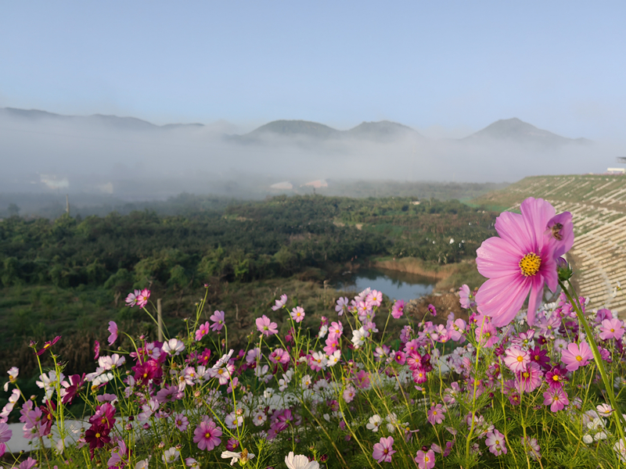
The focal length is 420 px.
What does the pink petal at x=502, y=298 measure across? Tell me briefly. Maybe 2.6 cm.
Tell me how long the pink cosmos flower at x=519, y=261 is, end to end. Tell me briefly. It's about 7.7 cm long.
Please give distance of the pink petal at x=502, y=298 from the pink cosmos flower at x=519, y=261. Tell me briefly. About 2.4 cm, straight-line.
